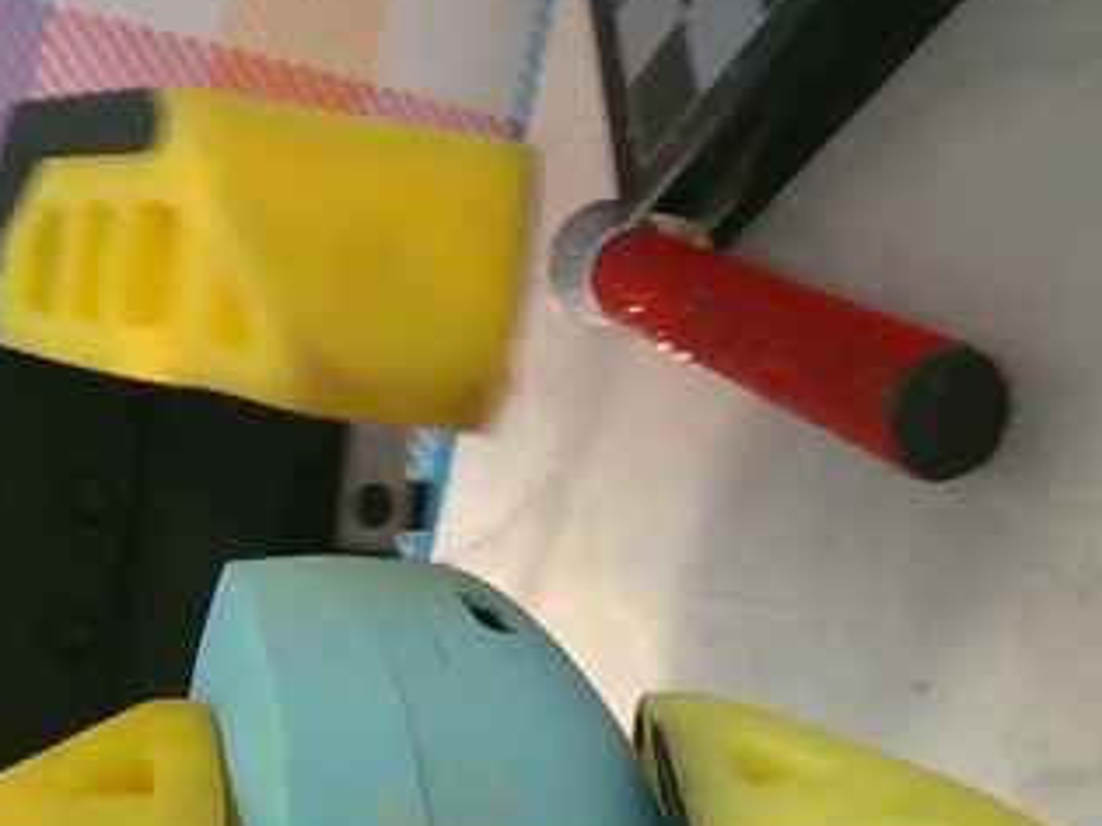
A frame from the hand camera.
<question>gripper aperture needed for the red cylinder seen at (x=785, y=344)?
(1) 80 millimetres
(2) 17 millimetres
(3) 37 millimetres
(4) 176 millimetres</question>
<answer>(3) 37 millimetres</answer>
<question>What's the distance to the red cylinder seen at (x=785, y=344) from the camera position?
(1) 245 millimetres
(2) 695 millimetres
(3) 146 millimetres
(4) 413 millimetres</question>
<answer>(4) 413 millimetres</answer>
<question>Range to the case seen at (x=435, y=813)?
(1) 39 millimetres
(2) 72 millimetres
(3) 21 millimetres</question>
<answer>(2) 72 millimetres</answer>
